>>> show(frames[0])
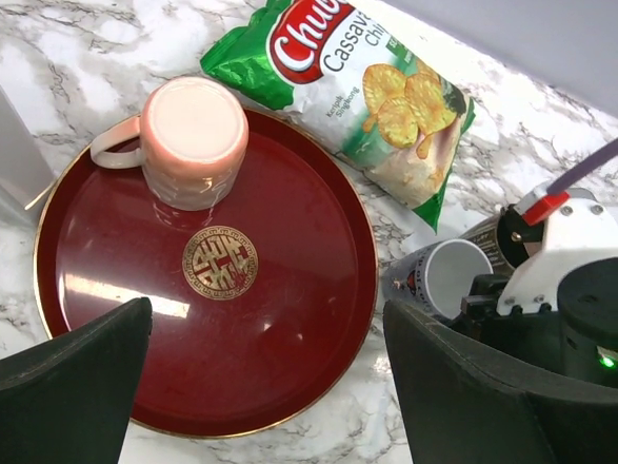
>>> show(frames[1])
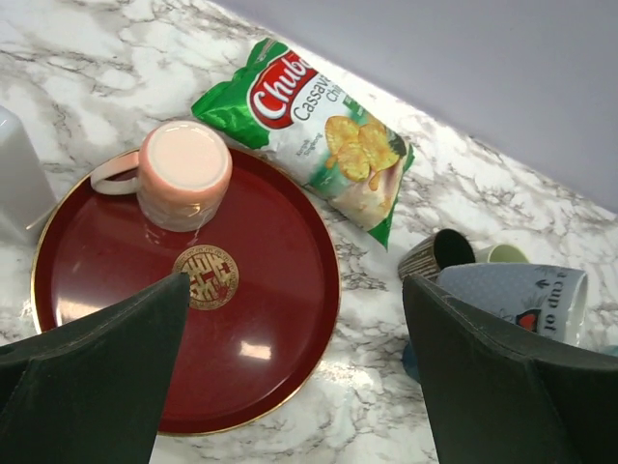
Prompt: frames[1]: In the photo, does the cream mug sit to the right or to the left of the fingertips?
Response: left

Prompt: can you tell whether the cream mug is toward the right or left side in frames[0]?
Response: left

